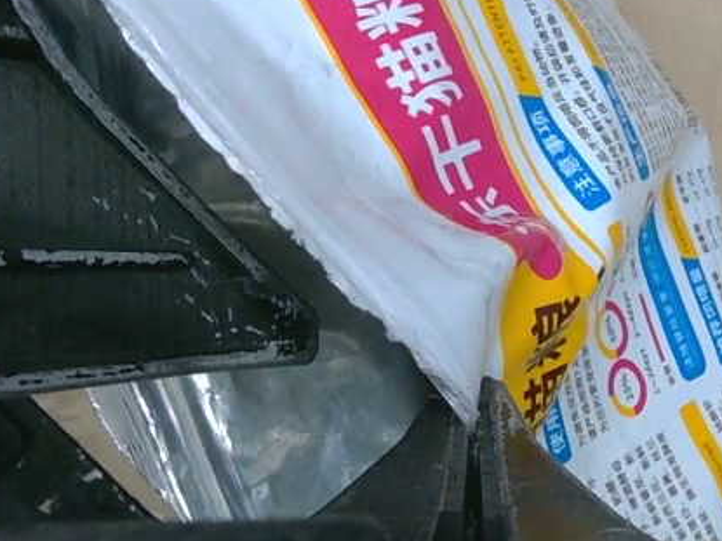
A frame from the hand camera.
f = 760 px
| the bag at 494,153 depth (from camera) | 0.157 meters |
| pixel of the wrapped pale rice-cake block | No wrapped pale rice-cake block in view |
